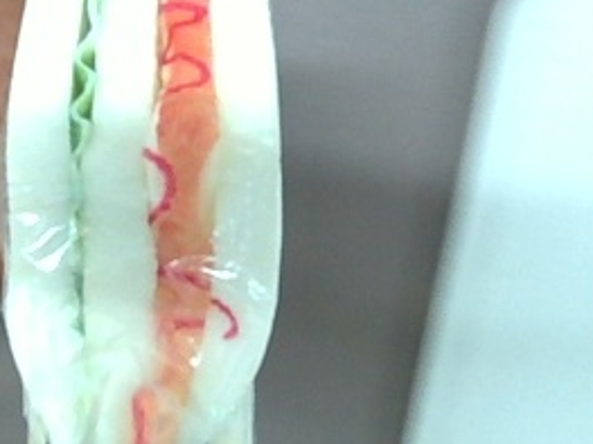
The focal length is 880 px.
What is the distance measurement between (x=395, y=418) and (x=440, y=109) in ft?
0.463

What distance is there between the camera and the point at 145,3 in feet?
0.572

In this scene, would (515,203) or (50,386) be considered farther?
(515,203)

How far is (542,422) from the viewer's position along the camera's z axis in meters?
0.406

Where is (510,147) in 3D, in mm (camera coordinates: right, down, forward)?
(89, -32, 377)

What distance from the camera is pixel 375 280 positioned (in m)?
0.393

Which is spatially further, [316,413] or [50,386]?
[316,413]

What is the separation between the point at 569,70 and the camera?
1.216 feet

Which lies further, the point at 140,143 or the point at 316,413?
the point at 316,413

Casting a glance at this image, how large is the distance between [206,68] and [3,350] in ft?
0.905

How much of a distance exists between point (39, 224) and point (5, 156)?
0.68 inches

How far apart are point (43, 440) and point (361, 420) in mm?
278

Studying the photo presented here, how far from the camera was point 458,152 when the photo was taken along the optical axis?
0.380m

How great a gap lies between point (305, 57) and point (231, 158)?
0.221 meters

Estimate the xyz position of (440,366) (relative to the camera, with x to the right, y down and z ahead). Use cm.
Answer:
(6.2, 6.3, 39.8)

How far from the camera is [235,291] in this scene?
5.93 inches

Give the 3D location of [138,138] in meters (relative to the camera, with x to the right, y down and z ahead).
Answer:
(-0.029, -0.015, 0.159)

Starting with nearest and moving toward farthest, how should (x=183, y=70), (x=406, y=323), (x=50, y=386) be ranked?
(x=50, y=386), (x=183, y=70), (x=406, y=323)

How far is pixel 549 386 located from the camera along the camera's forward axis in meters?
0.403

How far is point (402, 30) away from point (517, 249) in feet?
0.348

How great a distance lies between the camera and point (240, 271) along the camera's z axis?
152 millimetres

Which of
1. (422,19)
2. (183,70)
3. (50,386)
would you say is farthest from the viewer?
(422,19)

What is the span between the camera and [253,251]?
6.05 inches
